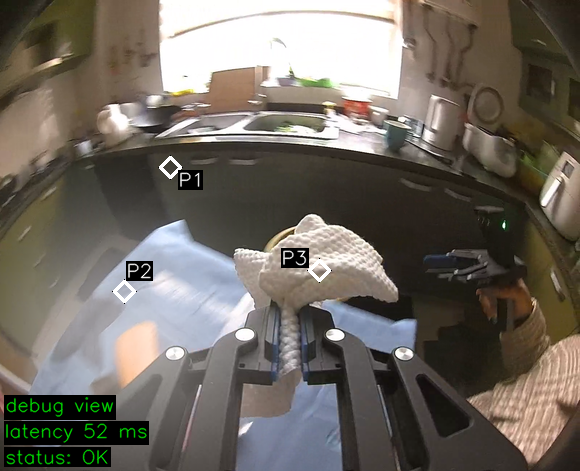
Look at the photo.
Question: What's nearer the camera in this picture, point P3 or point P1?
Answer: Point P3.

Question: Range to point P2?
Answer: 34.2 cm.

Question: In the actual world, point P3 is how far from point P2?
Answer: 42.3 cm.

